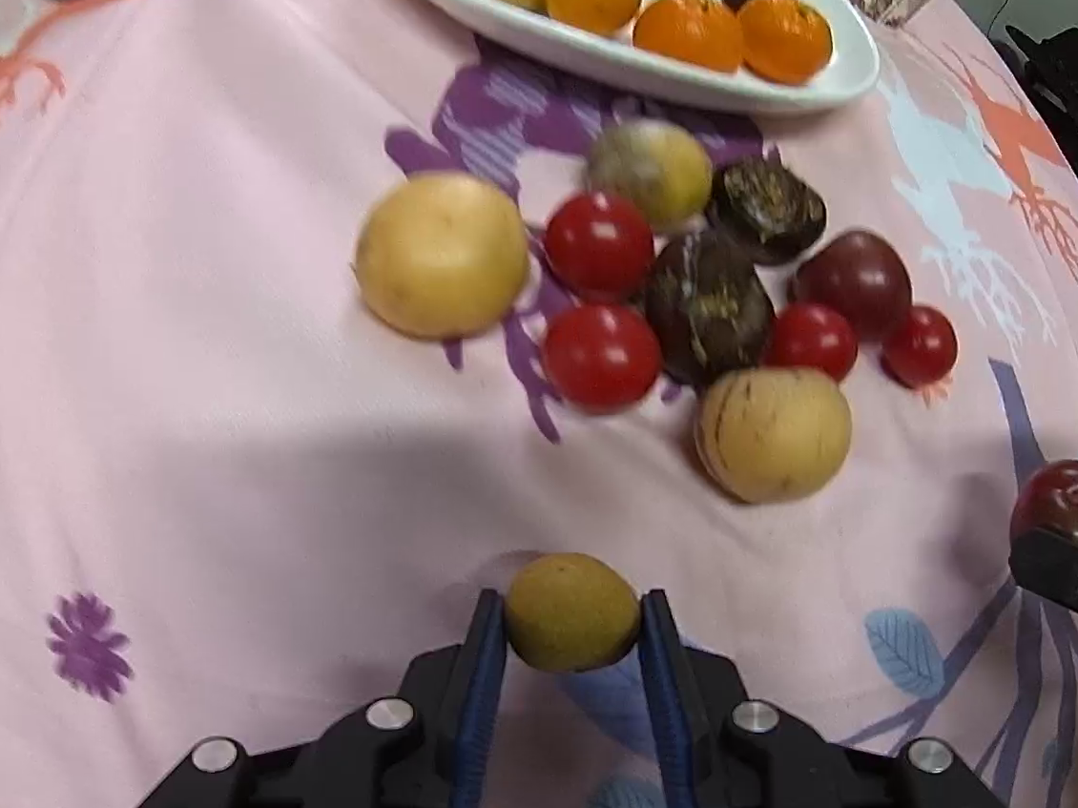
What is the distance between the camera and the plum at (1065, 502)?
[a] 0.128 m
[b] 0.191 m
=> [a]
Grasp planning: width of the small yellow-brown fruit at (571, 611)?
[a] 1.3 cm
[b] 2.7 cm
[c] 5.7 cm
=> [b]
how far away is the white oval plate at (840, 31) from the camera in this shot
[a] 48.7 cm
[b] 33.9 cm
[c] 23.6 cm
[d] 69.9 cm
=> [c]
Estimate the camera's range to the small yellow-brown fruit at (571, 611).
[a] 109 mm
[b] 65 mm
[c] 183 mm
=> [a]
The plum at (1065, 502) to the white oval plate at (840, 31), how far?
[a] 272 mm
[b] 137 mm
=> [a]
